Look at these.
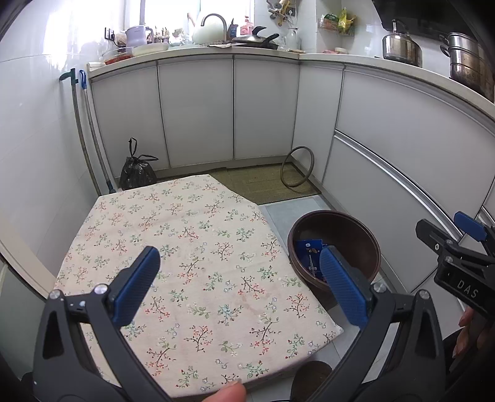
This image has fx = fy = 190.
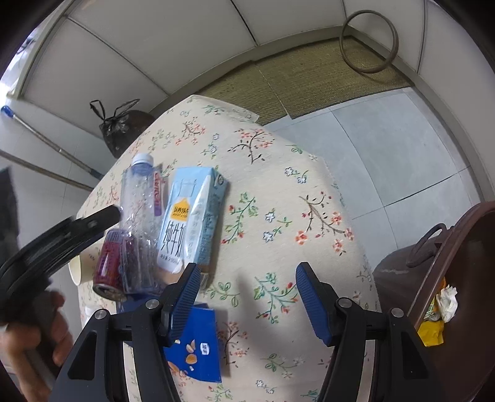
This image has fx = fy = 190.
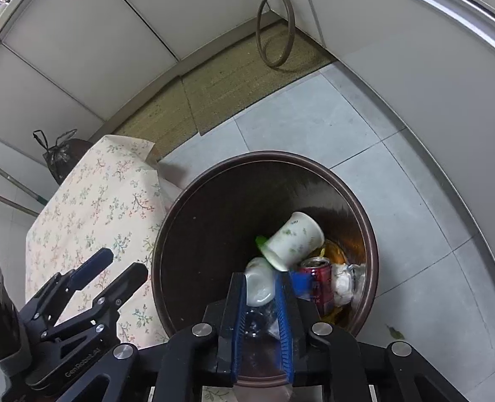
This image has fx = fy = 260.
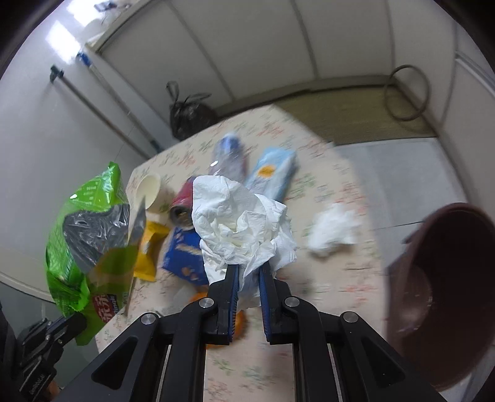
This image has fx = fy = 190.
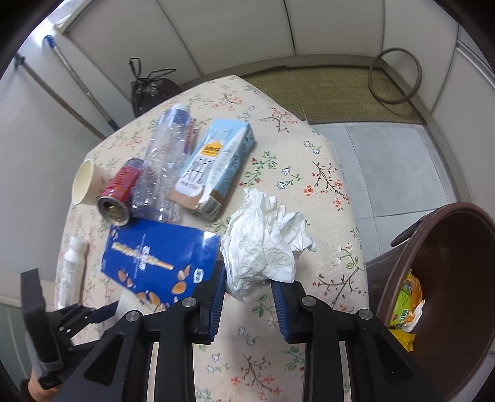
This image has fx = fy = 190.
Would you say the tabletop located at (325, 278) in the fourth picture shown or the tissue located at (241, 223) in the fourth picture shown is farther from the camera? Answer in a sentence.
Out of the tabletop located at (325, 278) in the fourth picture shown and the tissue located at (241, 223) in the fourth picture shown, the one further from the camera is the tabletop.
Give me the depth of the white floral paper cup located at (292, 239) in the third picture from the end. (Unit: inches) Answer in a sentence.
From the lens, the white floral paper cup located at (292, 239) in the third picture from the end is about 15.7 inches away.
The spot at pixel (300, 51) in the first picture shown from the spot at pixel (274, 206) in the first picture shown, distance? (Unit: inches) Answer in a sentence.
The vector from the spot at pixel (300, 51) in the first picture shown to the spot at pixel (274, 206) in the first picture shown has a length of 44.2 inches.
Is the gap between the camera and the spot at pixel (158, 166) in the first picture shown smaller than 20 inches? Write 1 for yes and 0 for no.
0
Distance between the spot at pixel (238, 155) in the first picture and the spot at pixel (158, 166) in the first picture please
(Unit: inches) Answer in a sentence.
The distance separating the spot at pixel (238, 155) in the first picture and the spot at pixel (158, 166) in the first picture is roughly 19.8 inches.
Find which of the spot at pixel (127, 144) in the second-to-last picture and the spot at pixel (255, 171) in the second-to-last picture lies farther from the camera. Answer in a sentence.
Between the spot at pixel (255, 171) in the second-to-last picture and the spot at pixel (127, 144) in the second-to-last picture, the one that lies farther from the camera is the spot at pixel (127, 144) in the second-to-last picture.
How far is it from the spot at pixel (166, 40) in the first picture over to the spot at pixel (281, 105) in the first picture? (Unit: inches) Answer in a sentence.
The spot at pixel (166, 40) in the first picture and the spot at pixel (281, 105) in the first picture sit about 42.2 inches from each other.
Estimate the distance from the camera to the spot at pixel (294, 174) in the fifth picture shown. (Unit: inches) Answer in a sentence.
In camera coordinates, the spot at pixel (294, 174) in the fifth picture shown has a depth of 7.8 inches.
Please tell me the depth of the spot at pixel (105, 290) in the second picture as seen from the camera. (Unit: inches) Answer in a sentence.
Measured from the camera, the spot at pixel (105, 290) in the second picture is 6.5 inches away.
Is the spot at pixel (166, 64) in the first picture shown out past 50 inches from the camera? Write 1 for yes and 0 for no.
0
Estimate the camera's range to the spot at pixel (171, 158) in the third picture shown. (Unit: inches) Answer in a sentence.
The distance from the camera to the spot at pixel (171, 158) in the third picture shown comes out to 31.1 inches.
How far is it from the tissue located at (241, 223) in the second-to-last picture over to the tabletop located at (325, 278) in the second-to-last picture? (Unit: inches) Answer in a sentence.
Taking depth into account, the tissue located at (241, 223) in the second-to-last picture and the tabletop located at (325, 278) in the second-to-last picture are 6.3 inches apart.
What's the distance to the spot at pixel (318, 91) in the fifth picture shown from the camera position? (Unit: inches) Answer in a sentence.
The scene depth at the spot at pixel (318, 91) in the fifth picture shown is 21.6 inches.
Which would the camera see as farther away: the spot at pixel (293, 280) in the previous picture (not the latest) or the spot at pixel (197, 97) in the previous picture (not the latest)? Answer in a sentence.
Between the spot at pixel (197, 97) in the previous picture (not the latest) and the spot at pixel (293, 280) in the previous picture (not the latest), the one that lies farther from the camera is the spot at pixel (197, 97) in the previous picture (not the latest).
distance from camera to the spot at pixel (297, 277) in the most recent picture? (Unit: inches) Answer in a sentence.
Relative to the camera, the spot at pixel (297, 277) in the most recent picture sits at a depth of 6.5 inches.
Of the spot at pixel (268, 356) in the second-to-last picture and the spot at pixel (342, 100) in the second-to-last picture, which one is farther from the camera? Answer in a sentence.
Of the spot at pixel (342, 100) in the second-to-last picture and the spot at pixel (268, 356) in the second-to-last picture, the one farther from the camera is the spot at pixel (342, 100) in the second-to-last picture.
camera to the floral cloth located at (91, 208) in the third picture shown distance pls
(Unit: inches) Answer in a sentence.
Seen from the camera, the floral cloth located at (91, 208) in the third picture shown lies at a depth of 18.4 inches.
